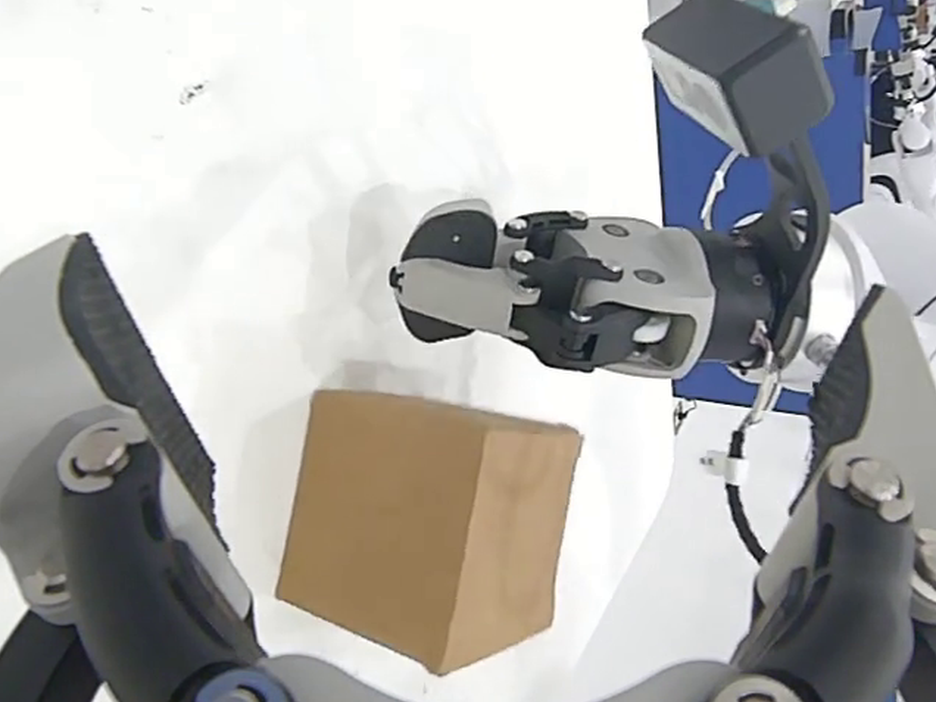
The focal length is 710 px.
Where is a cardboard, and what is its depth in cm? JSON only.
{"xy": [430, 512], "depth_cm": 24.5}
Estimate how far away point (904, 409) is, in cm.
9.2
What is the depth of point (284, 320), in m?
0.265
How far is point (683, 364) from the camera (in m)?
0.268
